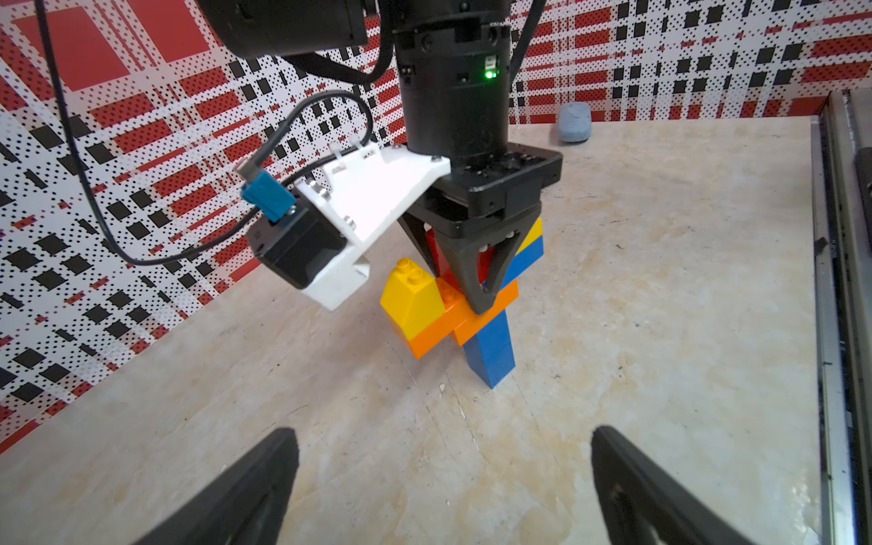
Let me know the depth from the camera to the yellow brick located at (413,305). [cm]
Approx. 18.5 cm.

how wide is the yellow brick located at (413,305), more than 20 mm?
Yes.

